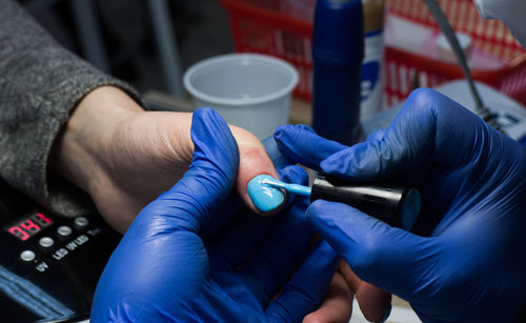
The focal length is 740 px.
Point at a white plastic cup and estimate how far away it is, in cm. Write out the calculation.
Location: (244, 89)
Edge pixels: (184, 76), (289, 100)
Span in the image = sqrt((289 - 184)^2 + (100 - 76)^2) = 108 px
Actual span ≈ 6.9 cm
Depth = focal length * actual span / span in the image = 740 * 6.9 / 108 = 47.3 cm
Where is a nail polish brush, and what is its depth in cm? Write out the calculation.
Location: (344, 192)
Edge pixels: (247, 187), (418, 206)
Span in the image = sqrt((418 - 247)^2 + (206 - 187)^2) = 172 px
Actual span ≈ 7.2 cm
Depth = focal length * actual span / span in the image = 740 * 7.2 / 172 = 31.0 cm
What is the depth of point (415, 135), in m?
0.313
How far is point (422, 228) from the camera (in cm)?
33.4
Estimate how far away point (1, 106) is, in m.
0.419
